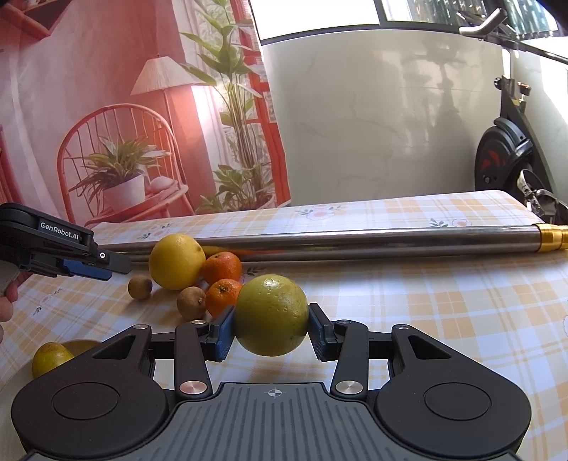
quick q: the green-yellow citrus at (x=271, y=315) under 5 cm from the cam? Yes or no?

no

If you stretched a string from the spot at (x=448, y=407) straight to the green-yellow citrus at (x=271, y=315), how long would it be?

8.6 cm

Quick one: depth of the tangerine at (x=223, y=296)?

20.1 cm

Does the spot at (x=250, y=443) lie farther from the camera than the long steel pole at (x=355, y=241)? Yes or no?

no

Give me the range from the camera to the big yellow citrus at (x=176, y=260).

23.9 cm

